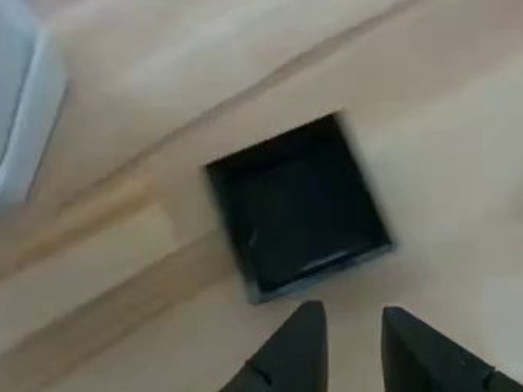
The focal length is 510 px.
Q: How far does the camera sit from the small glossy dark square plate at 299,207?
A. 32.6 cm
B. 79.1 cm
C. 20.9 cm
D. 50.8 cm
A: C
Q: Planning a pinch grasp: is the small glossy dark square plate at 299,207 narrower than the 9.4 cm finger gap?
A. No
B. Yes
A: B
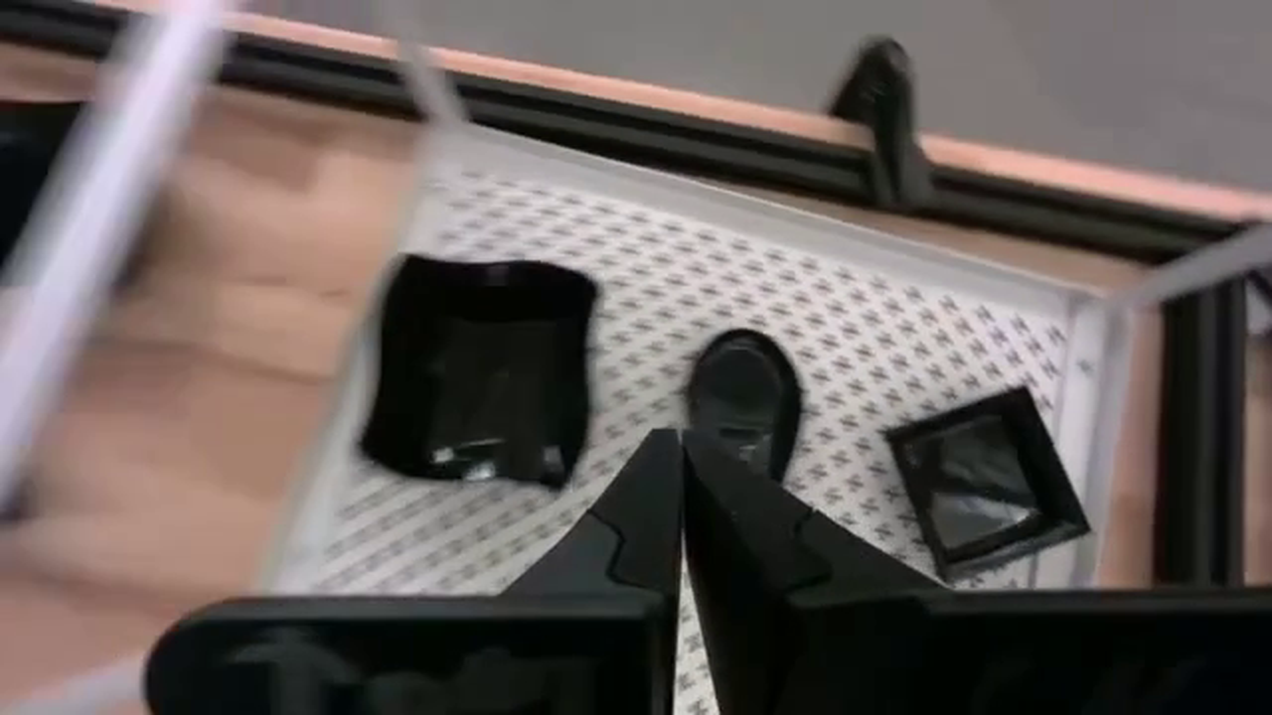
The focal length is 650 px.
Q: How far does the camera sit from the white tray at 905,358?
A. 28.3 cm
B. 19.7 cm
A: A
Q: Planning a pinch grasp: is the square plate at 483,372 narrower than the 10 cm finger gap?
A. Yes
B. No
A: A
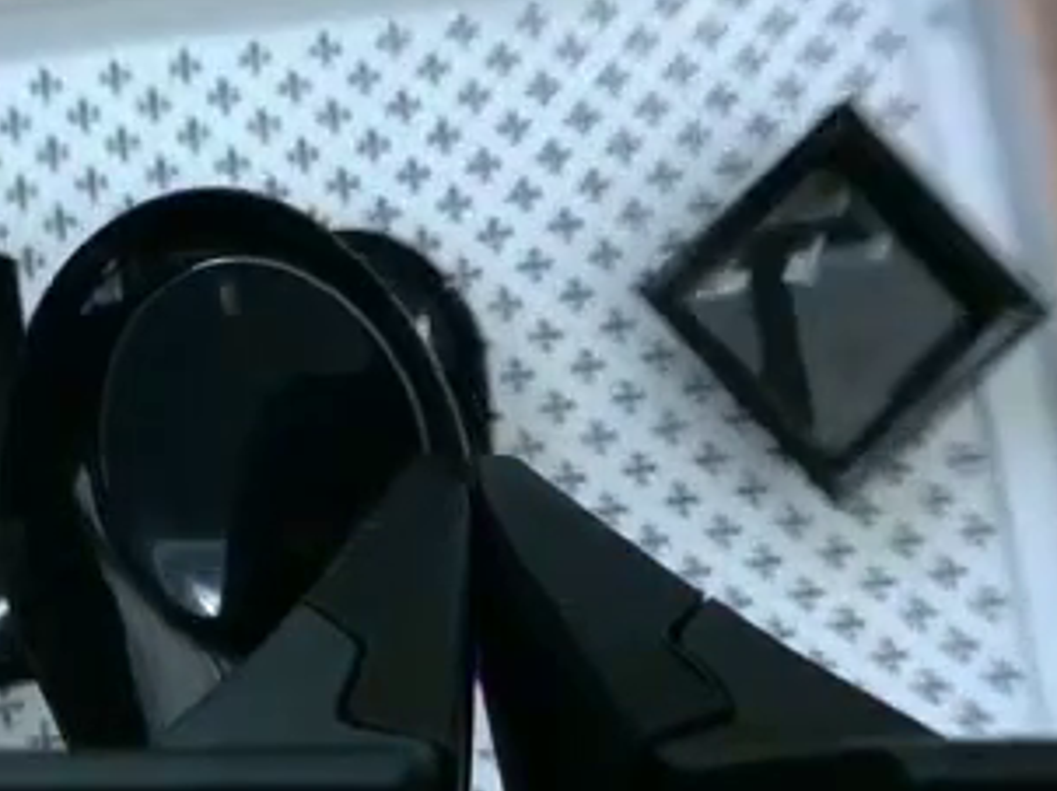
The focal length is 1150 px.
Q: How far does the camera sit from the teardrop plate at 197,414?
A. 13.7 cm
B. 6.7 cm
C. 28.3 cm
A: A
